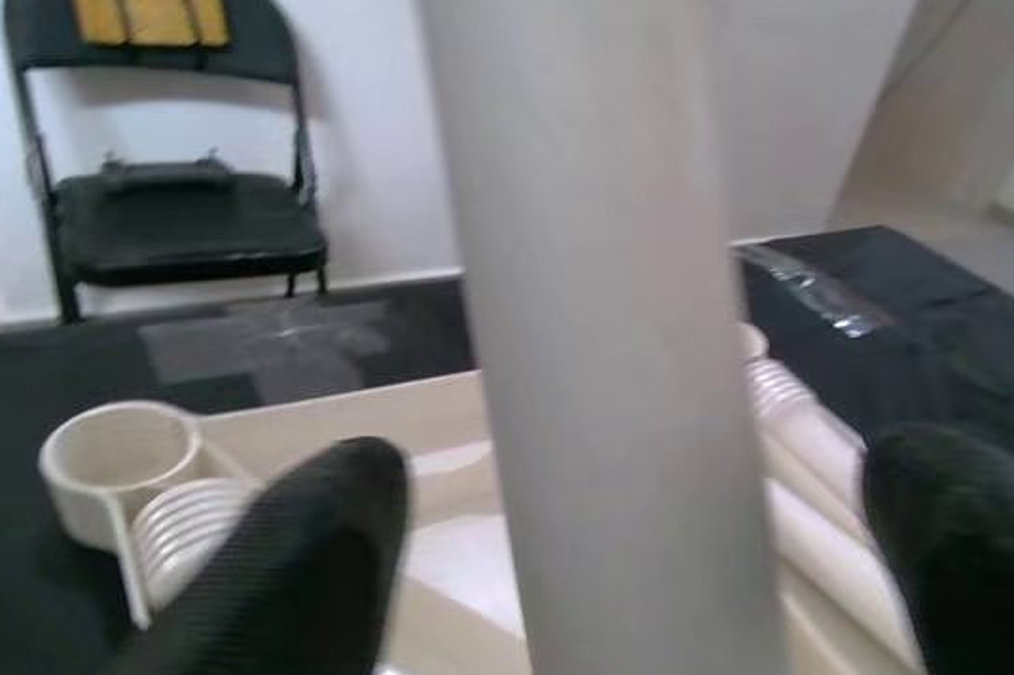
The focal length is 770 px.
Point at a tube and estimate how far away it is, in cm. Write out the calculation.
Location: (592, 406)
Opposite edges: (487, 407), (742, 365)
Size in the image = √((742 − 487)² + (407 − 365)²) = 258 px
True size ≈ 3.3 cm
Depth = focal length × true size / size in the image = 770 × 3.3 / 258 = 9.8 cm
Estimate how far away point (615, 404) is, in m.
0.090
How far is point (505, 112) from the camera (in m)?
0.093
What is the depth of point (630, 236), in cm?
9.0
